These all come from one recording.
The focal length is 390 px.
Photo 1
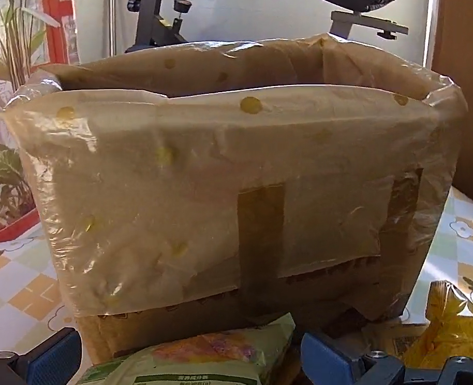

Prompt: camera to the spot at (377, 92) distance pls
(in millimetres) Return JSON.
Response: {"result_mm": 197}

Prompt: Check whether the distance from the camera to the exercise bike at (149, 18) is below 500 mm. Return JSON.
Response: {"result": false}

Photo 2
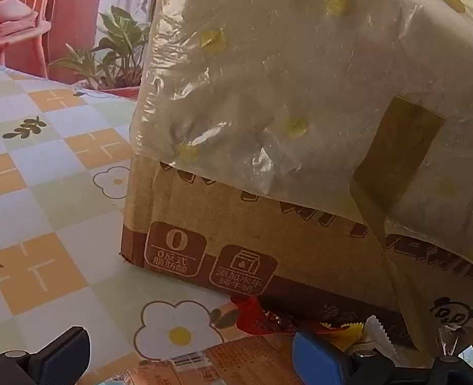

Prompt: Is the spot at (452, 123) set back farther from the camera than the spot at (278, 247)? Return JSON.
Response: {"result": false}

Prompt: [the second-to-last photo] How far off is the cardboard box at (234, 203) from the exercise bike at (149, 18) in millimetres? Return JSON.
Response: {"result_mm": 1088}

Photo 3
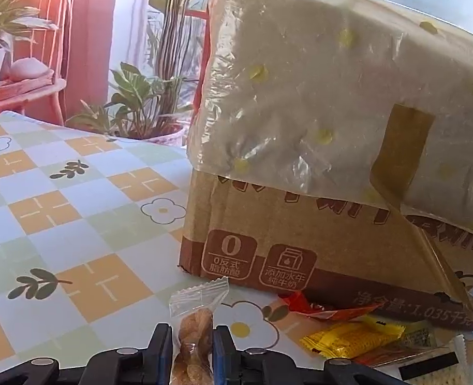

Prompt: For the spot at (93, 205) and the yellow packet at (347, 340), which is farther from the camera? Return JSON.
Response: {"result": "spot at (93, 205)"}

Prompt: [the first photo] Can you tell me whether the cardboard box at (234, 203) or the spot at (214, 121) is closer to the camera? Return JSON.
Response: {"result": "spot at (214, 121)"}

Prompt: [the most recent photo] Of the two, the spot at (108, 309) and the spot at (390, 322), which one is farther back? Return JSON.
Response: {"result": "spot at (390, 322)"}

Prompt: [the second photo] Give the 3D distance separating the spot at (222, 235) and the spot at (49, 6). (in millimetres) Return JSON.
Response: {"result_mm": 696}

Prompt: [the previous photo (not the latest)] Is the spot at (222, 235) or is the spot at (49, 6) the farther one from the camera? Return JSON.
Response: {"result": "spot at (49, 6)"}

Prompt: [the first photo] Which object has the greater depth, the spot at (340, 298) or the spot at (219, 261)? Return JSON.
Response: {"result": "spot at (340, 298)"}

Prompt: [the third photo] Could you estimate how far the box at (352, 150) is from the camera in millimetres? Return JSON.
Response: {"result_mm": 225}

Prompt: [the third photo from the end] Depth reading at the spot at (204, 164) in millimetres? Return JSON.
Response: {"result_mm": 195}

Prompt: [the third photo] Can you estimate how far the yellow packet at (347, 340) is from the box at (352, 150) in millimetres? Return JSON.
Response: {"result_mm": 125}

